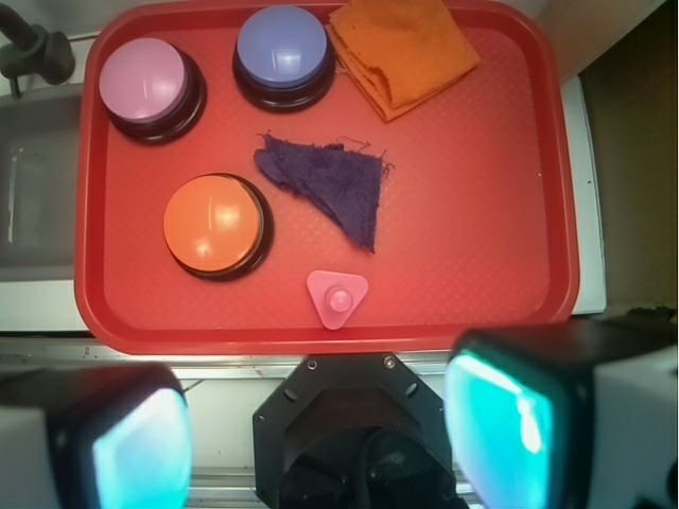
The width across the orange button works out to 3 inches.
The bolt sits 11 inches from the camera.
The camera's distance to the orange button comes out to 10 inches.
